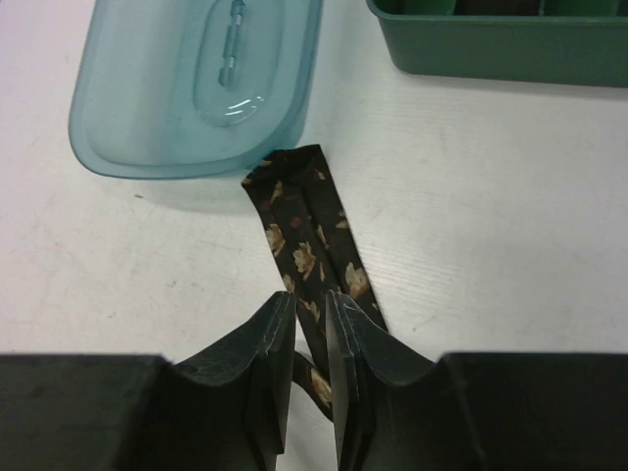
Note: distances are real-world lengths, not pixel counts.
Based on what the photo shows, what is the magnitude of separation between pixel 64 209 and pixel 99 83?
0.522 feet

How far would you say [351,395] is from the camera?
0.077 m

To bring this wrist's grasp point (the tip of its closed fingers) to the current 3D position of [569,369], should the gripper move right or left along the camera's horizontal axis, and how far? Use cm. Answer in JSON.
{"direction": "right", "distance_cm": 2.4}

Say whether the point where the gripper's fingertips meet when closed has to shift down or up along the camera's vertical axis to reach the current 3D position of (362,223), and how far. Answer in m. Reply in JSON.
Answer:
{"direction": "up", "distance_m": 0.028}

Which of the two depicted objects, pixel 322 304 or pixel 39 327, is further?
pixel 39 327

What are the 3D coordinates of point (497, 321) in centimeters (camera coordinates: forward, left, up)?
(28.9, -13.9, -6.6)

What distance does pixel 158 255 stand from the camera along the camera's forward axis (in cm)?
40.0

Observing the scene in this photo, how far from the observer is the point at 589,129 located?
0.298 m

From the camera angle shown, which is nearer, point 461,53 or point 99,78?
point 461,53

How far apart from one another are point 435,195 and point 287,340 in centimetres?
23.6

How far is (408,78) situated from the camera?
355 mm

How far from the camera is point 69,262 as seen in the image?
1.433ft

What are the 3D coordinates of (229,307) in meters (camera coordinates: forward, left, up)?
(0.362, 0.078, -0.069)

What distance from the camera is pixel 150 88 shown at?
1.491 feet

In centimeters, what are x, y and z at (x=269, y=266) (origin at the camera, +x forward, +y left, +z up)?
(35.8, 3.9, -3.0)

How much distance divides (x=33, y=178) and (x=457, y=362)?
23.19 inches

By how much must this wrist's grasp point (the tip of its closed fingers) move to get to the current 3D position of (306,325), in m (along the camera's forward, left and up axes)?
(0.183, 0.002, -0.059)

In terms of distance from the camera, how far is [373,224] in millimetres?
336

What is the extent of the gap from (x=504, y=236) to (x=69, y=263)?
0.450 metres

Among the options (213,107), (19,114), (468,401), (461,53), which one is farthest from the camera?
(19,114)

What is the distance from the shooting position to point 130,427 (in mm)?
30

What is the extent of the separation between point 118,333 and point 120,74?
28.4cm

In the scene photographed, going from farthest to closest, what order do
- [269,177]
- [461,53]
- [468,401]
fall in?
[269,177], [461,53], [468,401]

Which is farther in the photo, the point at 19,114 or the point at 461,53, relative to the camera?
the point at 19,114

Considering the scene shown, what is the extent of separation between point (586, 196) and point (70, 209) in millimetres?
522

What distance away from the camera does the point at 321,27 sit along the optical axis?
397mm

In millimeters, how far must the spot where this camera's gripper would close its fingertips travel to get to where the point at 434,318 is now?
189
